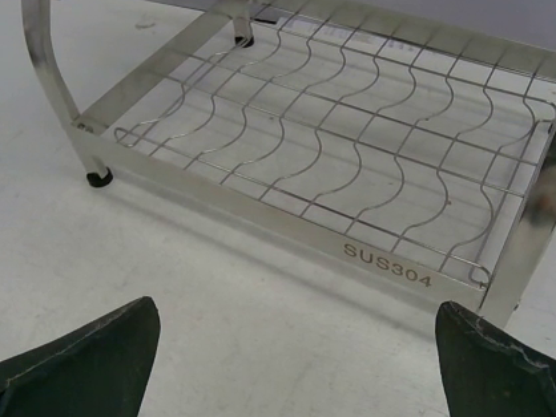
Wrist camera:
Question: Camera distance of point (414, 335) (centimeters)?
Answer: 37.9 centimeters.

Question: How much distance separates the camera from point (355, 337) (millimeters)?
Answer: 383 millimeters.

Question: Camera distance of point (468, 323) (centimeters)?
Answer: 11.8 centimeters.

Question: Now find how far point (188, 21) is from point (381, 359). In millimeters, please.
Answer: 524 millimeters.

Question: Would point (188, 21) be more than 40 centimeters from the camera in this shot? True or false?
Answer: True.

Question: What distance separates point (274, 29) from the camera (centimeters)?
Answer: 67.1 centimeters.

